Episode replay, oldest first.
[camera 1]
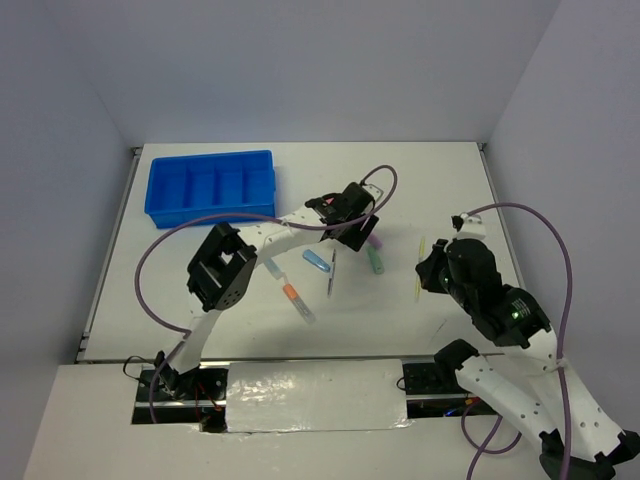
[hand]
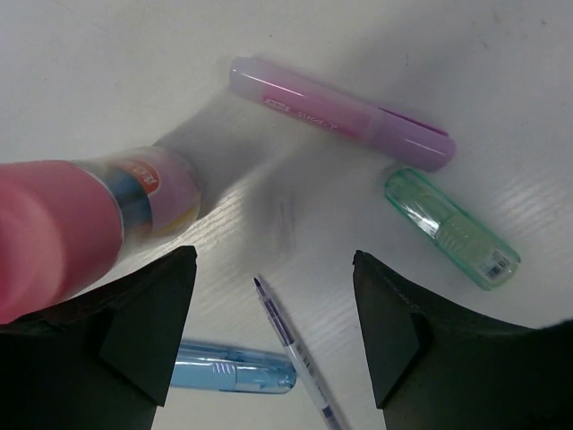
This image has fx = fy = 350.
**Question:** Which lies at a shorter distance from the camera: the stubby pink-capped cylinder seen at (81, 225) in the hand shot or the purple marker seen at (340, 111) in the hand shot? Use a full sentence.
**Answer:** Between the stubby pink-capped cylinder seen at (81, 225) in the hand shot and the purple marker seen at (340, 111) in the hand shot, the one that comes first in depth is the stubby pink-capped cylinder.

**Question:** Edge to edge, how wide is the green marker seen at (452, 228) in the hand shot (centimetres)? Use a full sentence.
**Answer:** The width of the green marker seen at (452, 228) in the hand shot is 2.3 cm.

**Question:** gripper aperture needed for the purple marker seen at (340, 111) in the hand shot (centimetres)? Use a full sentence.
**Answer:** The real-world width of the purple marker seen at (340, 111) in the hand shot is close to 1.9 cm.

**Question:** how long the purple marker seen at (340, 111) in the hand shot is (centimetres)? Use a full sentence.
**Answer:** The length of the purple marker seen at (340, 111) in the hand shot is about 11.6 cm.

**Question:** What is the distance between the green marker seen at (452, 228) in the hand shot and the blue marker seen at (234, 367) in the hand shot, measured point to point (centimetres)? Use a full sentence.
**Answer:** The straight-line distance between the green marker seen at (452, 228) in the hand shot and the blue marker seen at (234, 367) in the hand shot is 14.9 cm.

